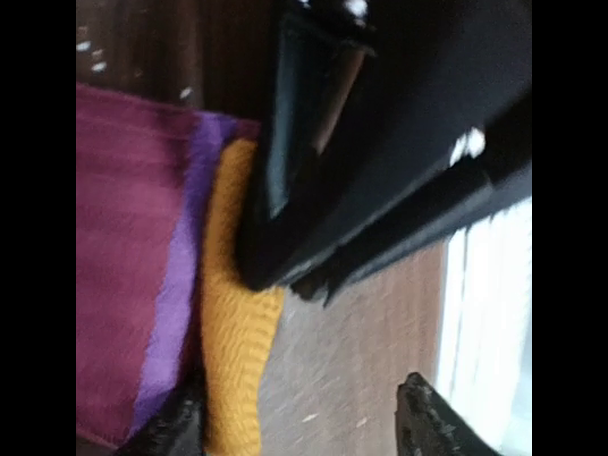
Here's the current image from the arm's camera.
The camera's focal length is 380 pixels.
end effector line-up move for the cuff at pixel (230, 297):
left by 1 inch and up by 1 inch
